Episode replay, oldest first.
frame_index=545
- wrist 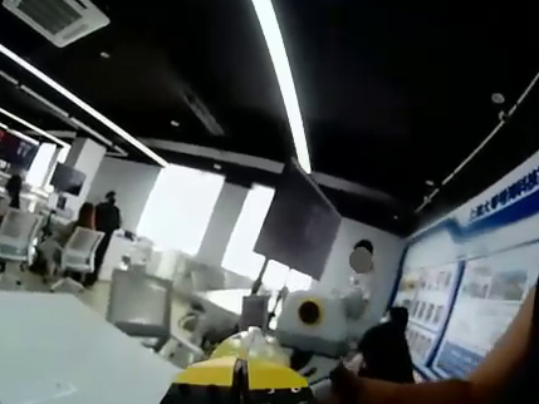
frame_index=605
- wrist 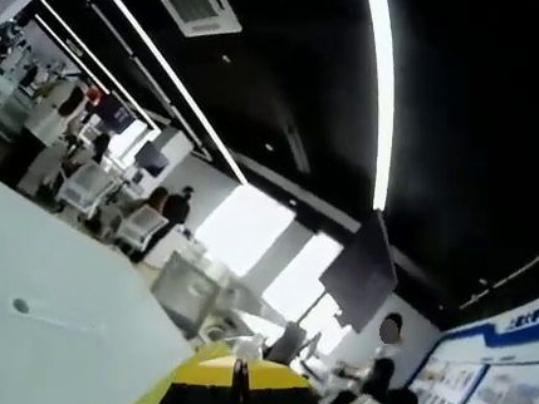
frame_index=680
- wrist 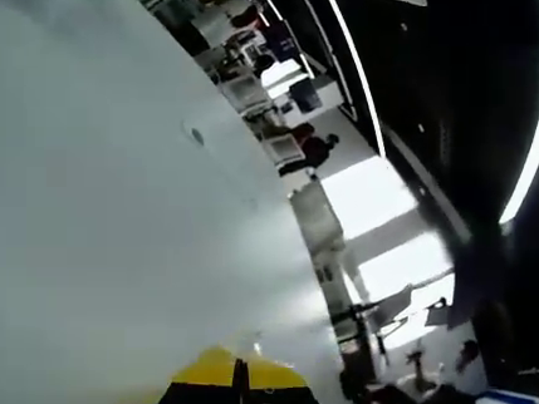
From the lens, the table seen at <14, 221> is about 0.4 feet away.
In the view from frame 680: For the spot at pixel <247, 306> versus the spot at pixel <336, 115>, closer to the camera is the spot at pixel <247, 306>.
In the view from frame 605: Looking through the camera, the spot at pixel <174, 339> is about 2.7 feet away.
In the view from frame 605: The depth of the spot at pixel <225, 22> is 6.0 feet.
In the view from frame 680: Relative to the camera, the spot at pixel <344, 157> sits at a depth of 19.7 feet.
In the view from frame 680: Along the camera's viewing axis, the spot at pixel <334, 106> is 20.9 feet out.
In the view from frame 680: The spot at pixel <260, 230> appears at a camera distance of 2.0 feet.
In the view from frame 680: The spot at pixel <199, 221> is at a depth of 1.2 feet.
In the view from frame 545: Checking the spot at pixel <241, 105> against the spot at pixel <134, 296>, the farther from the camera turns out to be the spot at pixel <241, 105>.
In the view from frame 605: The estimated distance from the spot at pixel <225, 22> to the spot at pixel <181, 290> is 6.8 feet.
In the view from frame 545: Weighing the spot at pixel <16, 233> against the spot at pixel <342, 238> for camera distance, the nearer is the spot at pixel <16, 233>.
